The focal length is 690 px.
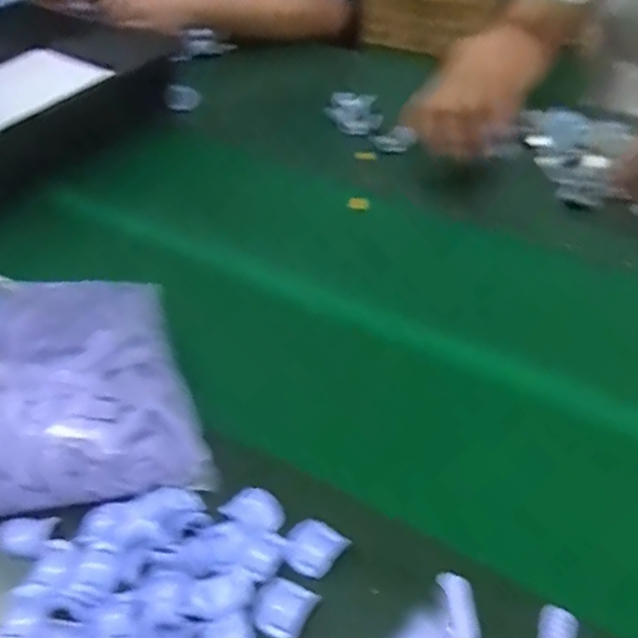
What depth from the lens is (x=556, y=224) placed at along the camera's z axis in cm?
76.6

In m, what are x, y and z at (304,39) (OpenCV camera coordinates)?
(-0.025, -0.519, 1.358)

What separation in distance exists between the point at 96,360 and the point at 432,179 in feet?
1.839

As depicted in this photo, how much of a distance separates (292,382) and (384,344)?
0.356ft

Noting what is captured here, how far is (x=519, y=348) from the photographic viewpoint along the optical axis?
0.775 m

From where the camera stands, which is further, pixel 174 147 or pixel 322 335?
pixel 174 147

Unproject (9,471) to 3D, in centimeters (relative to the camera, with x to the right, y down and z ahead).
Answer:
(-22.9, 11.4, 51.1)

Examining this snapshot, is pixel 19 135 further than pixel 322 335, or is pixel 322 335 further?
pixel 19 135

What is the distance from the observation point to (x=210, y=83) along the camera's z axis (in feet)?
4.191

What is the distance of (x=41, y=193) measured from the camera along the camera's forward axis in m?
0.961

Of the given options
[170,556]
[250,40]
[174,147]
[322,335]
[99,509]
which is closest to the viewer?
[170,556]

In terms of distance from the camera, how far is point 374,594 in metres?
0.487

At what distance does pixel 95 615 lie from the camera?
46.7 centimetres

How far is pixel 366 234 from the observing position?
993 mm

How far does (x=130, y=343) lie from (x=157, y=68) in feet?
1.726

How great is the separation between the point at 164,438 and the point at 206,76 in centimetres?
87.8

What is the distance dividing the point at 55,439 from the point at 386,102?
1.089m

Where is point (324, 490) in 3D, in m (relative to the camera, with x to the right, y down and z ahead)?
(0.005, 0.144, 0.564)

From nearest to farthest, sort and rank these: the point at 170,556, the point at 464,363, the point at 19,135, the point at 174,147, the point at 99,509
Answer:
the point at 170,556, the point at 99,509, the point at 464,363, the point at 19,135, the point at 174,147

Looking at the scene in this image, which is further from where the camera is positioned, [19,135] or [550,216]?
[19,135]

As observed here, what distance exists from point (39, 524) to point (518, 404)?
52.1 centimetres

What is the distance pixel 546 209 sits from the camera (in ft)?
2.505

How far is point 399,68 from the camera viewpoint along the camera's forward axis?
1.438m
